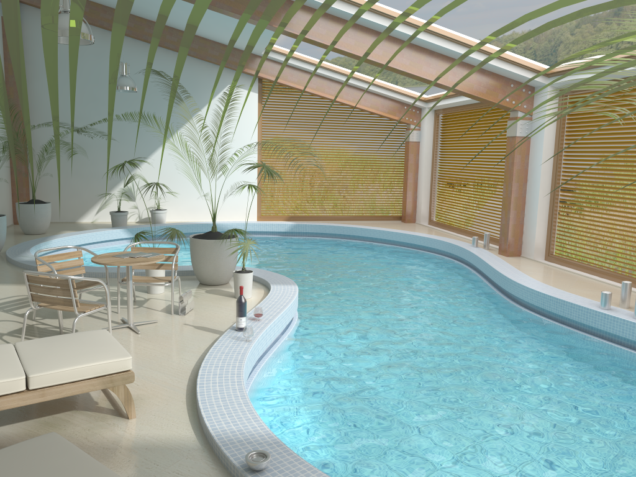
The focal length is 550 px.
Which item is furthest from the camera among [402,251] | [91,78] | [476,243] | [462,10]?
[462,10]

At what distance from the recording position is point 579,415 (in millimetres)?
4457

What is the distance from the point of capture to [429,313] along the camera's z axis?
729cm

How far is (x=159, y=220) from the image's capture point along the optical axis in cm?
1324

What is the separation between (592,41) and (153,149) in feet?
42.2

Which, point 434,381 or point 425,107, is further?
point 425,107

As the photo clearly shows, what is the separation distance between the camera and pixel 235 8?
8462mm

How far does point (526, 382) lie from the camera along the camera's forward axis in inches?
201

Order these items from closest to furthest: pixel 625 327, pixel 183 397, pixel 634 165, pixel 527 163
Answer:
1. pixel 183 397
2. pixel 625 327
3. pixel 634 165
4. pixel 527 163

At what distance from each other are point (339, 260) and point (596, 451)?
713 centimetres

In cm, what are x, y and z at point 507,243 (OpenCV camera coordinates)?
(349, 10, 1014)

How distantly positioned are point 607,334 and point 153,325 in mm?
5095

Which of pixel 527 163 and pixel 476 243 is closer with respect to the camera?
pixel 527 163

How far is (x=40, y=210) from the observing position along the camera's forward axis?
11.3 meters

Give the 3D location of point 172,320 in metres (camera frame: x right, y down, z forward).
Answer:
(-1.54, 0.87, 5.87)

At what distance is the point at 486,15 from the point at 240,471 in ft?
60.9

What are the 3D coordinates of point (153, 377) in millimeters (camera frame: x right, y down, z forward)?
(-1309, 1102, 4372)

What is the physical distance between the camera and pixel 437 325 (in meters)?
6.78

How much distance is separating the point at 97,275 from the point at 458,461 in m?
5.76

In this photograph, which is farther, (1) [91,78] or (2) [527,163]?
(1) [91,78]

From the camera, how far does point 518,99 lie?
974 cm

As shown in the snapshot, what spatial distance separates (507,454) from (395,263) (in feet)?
22.5

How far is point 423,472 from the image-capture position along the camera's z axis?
3.60 metres
